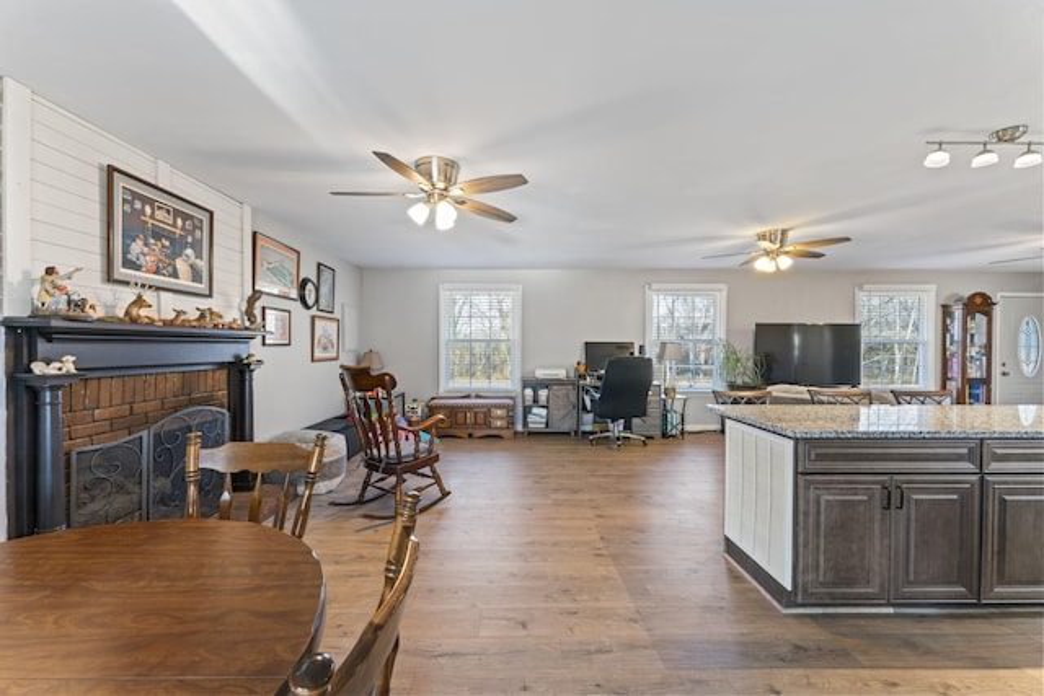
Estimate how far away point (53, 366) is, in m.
2.014
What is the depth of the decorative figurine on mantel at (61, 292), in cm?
207.0
